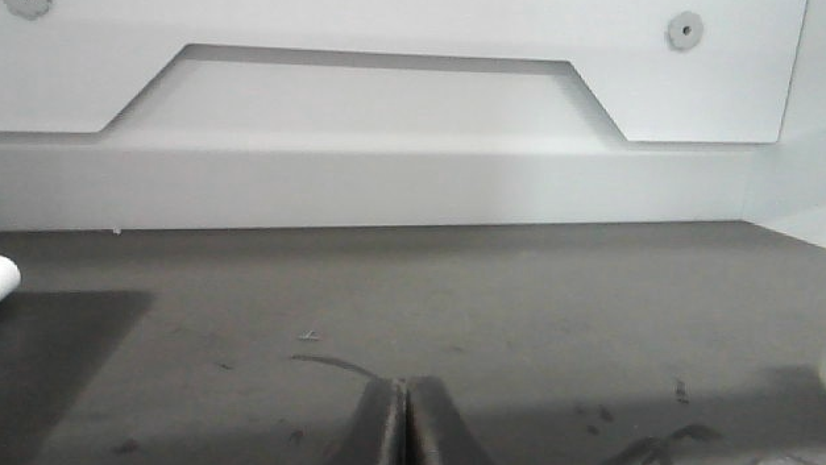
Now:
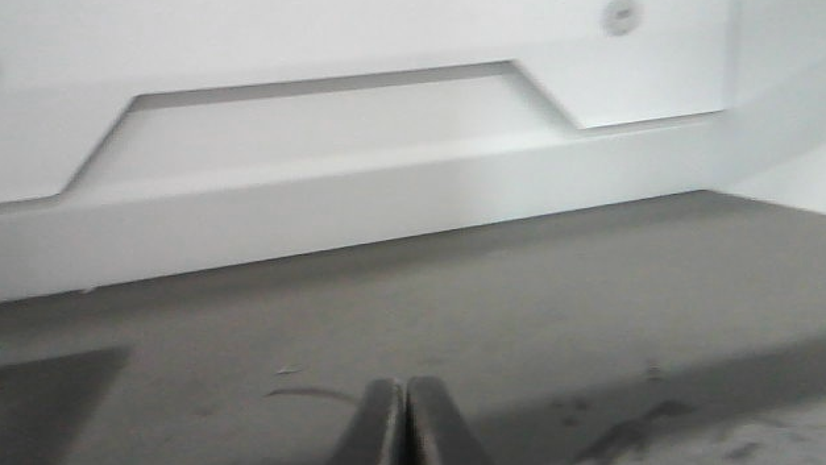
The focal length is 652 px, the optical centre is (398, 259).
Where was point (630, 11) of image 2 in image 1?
[693, 28]
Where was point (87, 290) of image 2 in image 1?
[117, 231]
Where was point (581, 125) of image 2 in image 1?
[628, 138]
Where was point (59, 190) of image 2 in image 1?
[101, 128]
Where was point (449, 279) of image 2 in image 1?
[478, 273]
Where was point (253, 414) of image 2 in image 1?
[273, 375]
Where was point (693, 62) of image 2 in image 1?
[752, 90]
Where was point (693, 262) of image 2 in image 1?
[727, 291]
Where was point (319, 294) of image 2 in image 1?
[345, 268]
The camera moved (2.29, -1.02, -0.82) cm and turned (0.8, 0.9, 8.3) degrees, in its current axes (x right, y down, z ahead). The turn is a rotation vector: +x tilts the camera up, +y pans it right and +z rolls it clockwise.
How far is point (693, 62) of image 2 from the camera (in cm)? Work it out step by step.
Same point in image 1: (752, 90)
Lens distortion: small
Corrected for the turn = (752, 90) rotated by (-0.8, -0.9, -8.3) degrees = (710, 53)
Parallax in x = 710 - 693 = 17 px
Pixels from centre = 710 - 398 = 312 px
Depth = (focal length · move right - pixels from centre · move ahead) / parallax = (652 · 2.29 - 312 · (-0.82)) / 17 = (1493.08 - (-255.84)) / 17 = 1748.92 / 17 = 102.9 cm
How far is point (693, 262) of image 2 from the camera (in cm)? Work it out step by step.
Same point in image 1: (727, 291)
Lens distortion: small
Corrected for the turn = (727, 291) rotated by (-0.8, -0.9, -8.3) degrees = (716, 253)
Parallax in x = 716 - 693 = 23 px
Pixels from centre = 716 - 398 = 318 px
Depth = (focal length · move right - pixels from centre · move ahead) / parallax = (652 · 2.29 - 318 · (-0.82)) / 23 = (1493.08 - (-260.76)) / 23 = 1753.84 / 23 = 76.3 cm
